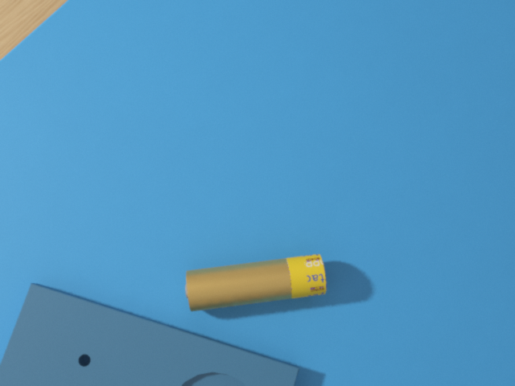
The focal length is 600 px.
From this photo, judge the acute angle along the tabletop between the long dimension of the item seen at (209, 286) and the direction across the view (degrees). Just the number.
7
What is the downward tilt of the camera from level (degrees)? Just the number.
79
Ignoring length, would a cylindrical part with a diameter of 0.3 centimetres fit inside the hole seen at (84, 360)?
yep
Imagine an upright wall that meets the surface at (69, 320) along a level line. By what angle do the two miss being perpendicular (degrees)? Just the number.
0
